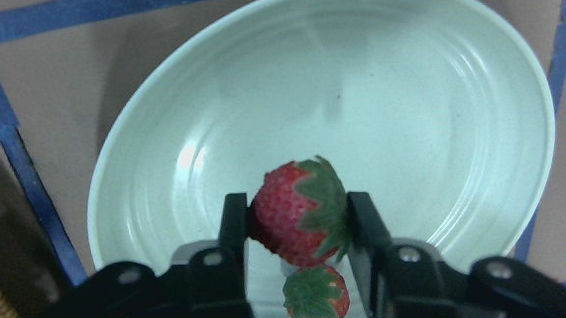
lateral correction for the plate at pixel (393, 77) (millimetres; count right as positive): 39
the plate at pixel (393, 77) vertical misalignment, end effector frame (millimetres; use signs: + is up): 43
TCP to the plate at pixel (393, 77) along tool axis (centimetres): 4.0
